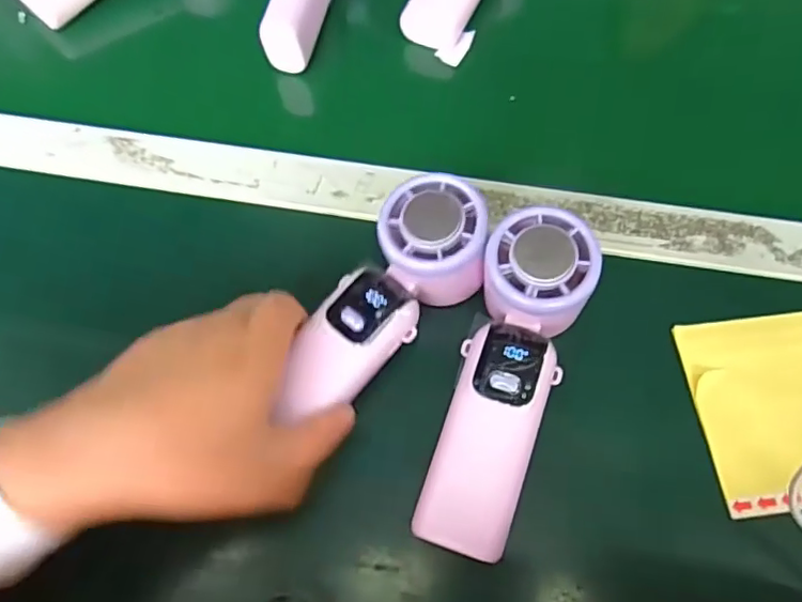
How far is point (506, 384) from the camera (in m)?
0.282
